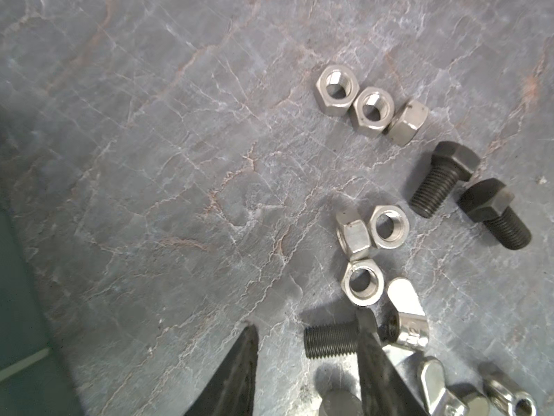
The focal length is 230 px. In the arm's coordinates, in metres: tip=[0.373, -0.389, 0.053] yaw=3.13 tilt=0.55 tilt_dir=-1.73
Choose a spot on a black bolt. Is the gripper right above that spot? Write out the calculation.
Black bolt: pixel (455, 161)
Where the gripper would land: (299, 303)
Gap right in the picture ≈ 0.083 m
Gap up in the picture ≈ 0.075 m
Picture right, in the arm's axes = (cos(yaw), sin(yaw)) = (cos(3.13), sin(3.13)) = (-1.000, 0.012)
Picture up, in the arm's axes = (-sin(yaw), cos(yaw)) = (-0.012, -1.000)
Move = gap right × picture right + gap up × picture up = 0.083 × (-1.000, 0.012) + 0.075 × (-0.012, -1.000) = (-0.084, -0.074) m
Goal = tip + move = (0.373, -0.389) + (-0.084, -0.074) = (0.289, -0.463) m
Length of the move = √((-0.084)² + (-0.074)²) = 0.112 m
Lined up (within 0.02 m)? 0.112 ≥ 0.02, so no
